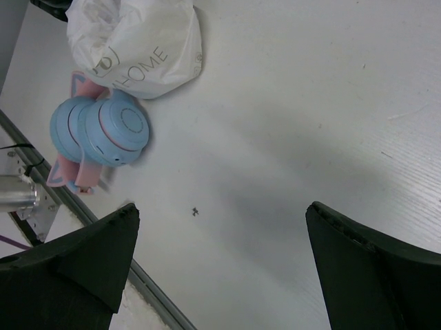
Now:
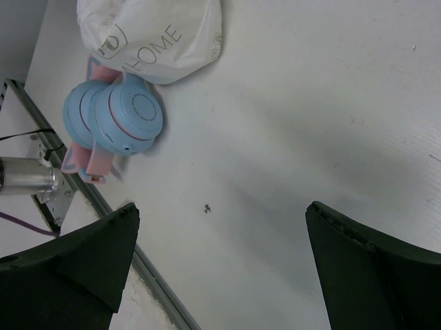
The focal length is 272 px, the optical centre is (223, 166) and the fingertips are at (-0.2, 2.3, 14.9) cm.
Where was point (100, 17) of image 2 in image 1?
[91, 39]
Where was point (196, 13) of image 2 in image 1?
[180, 36]
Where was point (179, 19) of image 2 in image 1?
[166, 41]
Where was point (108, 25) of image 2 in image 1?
[100, 47]
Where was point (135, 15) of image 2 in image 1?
[127, 39]
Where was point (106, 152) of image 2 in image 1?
[95, 164]
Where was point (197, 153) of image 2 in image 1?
[183, 161]
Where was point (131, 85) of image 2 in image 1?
[119, 100]
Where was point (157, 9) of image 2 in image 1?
[146, 34]
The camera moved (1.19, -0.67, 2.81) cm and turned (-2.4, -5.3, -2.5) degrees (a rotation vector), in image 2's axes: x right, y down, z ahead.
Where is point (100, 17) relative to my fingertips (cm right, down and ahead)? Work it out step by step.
In image 1: (91, 39)
Lens distortion: small
Corrected for the turn = (91, 39) rotated by (2.4, 5.3, 2.5) degrees = (124, 25)
Disparity in x = 124 - 100 = 24 px
Pixels from centre = 124 - 223 = -99 px
Depth = (focal length · move right - pixels from centre · move ahead) / disparity = (272 · 1.19 - (-99) · 2.81) / 24 = (323.68 - (-278.19)) / 24 = 601.87 / 24 = 25.1 cm
Right of the camera ≈ -11.6 cm
Down from the camera ≈ -14.0 cm
From the fingertips = (right, down, depth) - fingertips = (-11.6, -14.0, 25.1) - (-0.2, 2.3, 14.9) = (-11.4, -16.3, 10.2) cm
Between the fingers? no
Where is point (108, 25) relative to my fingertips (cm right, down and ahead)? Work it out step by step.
In image 1: (100, 47)
Lens distortion: small
Corrected for the turn = (100, 47) rotated by (2.4, 5.3, 2.5) degrees = (132, 33)
Disparity in x = 132 - 108 = 24 px
Pixels from centre = 132 - 223 = -91 px
Depth = (focal length · move right - pixels from centre · move ahead) / disparity = (272 · 1.19 - (-91) · 2.81) / 24 = (323.68 - (-255.71)) / 24 = 579.39 / 24 = 24.1 cm
Right of the camera ≈ -10.4 cm
Down from the camera ≈ -12.7 cm
From the fingertips = (right, down, depth) - fingertips = (-10.4, -12.7, 24.1) - (-0.2, 2.3, 14.9) = (-10.2, -15.0, 9.2) cm
Between the fingers? no
